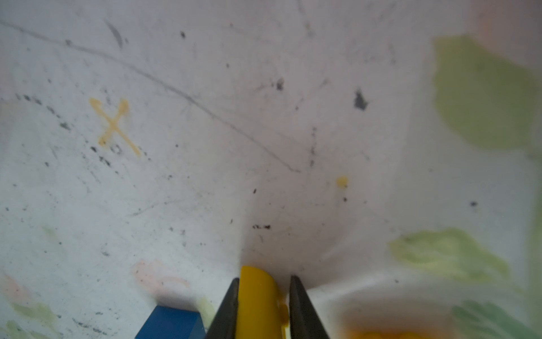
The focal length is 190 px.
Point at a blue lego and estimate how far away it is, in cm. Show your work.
Location: (170, 323)
Edges: (145, 322), (202, 322)
Span in pixels = 202 - 145 = 57 px
Real span ~ 3.5 cm
Distance from the camera = focal length * real span / span in pixels = 190 * 3.5 / 57 = 11.7 cm
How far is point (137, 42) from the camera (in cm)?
6.6
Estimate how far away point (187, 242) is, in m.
0.098
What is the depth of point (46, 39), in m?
0.072
